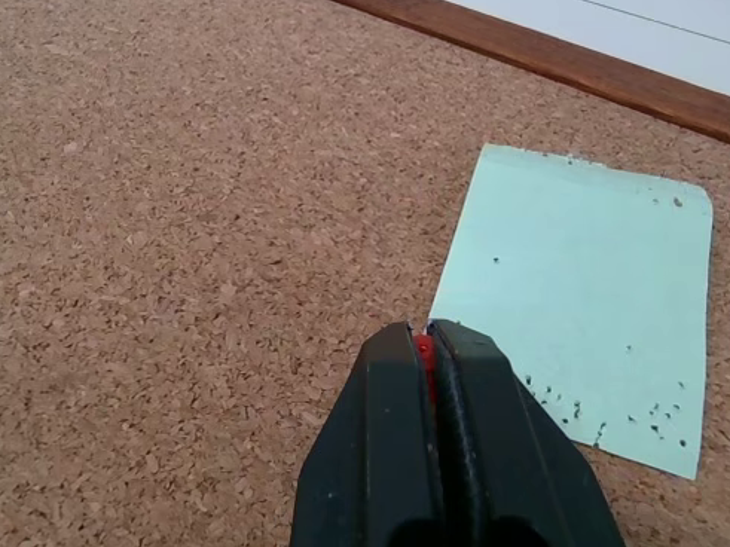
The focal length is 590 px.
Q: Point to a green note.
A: (586, 302)
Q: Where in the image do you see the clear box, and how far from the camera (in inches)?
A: This image doesn't seem to have a clear box in it.
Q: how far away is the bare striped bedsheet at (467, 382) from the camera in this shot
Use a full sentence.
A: I can't see the bare striped bedsheet here.
